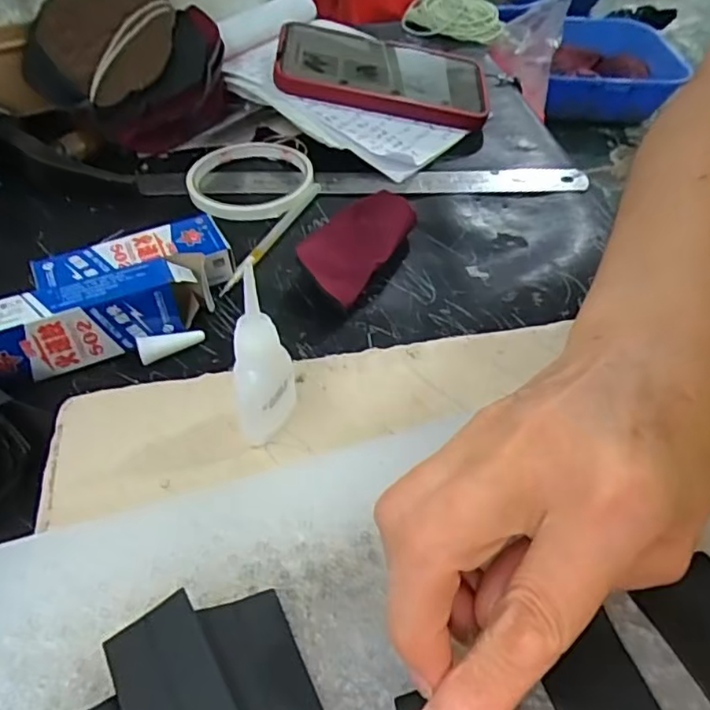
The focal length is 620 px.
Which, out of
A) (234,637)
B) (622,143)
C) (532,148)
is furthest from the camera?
(622,143)

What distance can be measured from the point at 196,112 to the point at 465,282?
0.240m

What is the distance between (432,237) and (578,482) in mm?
268

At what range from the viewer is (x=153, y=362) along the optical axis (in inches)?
12.75

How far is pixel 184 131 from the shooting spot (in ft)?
1.488

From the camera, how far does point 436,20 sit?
63.8 centimetres

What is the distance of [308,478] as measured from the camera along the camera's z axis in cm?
22.3

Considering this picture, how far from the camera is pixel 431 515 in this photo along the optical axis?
15.3cm

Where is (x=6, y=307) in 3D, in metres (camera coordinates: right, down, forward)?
(-0.167, -0.023, 0.298)

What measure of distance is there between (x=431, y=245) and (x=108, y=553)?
0.873 feet

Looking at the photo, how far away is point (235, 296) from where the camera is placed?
357mm

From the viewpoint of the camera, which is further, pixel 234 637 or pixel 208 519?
pixel 208 519

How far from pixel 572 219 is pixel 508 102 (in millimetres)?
183

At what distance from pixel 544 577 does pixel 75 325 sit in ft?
0.806

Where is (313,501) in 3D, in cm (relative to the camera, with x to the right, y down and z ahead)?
(-1.4, 5.1, 21.7)

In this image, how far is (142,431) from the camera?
263 mm

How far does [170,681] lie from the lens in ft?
0.550

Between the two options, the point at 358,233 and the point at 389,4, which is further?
the point at 389,4

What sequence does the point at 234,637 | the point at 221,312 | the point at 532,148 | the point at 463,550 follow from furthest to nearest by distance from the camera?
the point at 532,148 > the point at 221,312 > the point at 234,637 > the point at 463,550

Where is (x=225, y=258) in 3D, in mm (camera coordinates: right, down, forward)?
(-74, -55, 356)

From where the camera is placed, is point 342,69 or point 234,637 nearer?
point 234,637

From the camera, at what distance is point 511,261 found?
1.231ft

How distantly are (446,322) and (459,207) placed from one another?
119 millimetres
